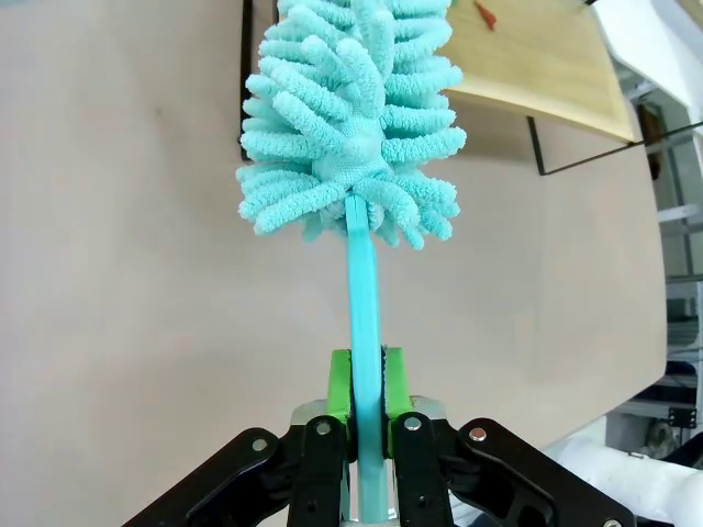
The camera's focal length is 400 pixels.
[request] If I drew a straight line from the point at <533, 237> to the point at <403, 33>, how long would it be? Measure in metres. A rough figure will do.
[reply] It's about 0.42 metres.
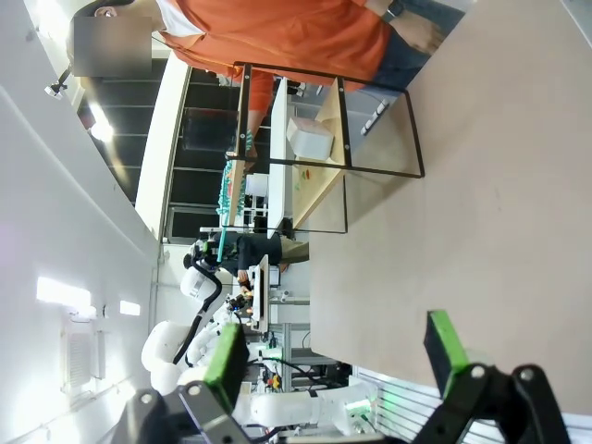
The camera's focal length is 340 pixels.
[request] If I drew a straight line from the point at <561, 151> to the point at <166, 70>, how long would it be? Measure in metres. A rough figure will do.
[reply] It's about 5.98 metres.
